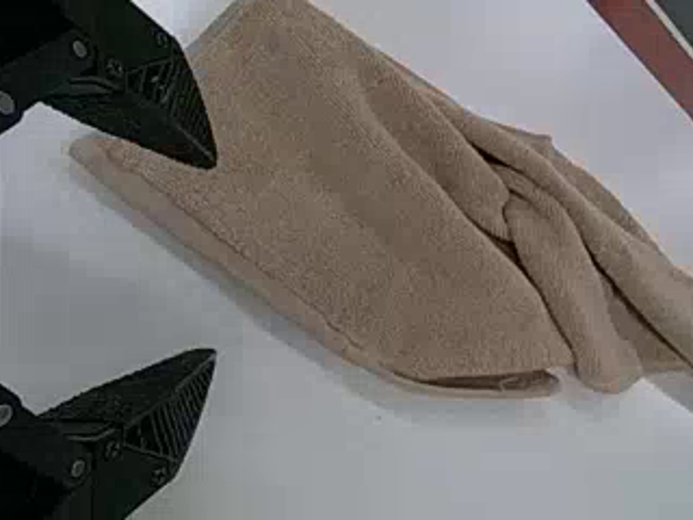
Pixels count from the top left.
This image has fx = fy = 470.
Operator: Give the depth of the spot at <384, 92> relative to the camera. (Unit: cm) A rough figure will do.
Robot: The spot at <384, 92> has a depth from the camera of 29 centimeters.
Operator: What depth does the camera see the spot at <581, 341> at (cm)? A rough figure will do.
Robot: Measured from the camera, the spot at <581, 341> is 32 centimeters away.
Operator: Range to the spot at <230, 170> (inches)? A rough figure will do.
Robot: The camera is separated from the spot at <230, 170> by 10 inches.
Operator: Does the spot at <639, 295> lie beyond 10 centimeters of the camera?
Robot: yes
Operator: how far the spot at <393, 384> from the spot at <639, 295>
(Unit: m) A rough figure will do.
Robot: Measured in 3D, the distance from the spot at <393, 384> to the spot at <639, 295> is 0.22 meters.
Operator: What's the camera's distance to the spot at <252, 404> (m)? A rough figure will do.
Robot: The depth of the spot at <252, 404> is 0.24 meters.
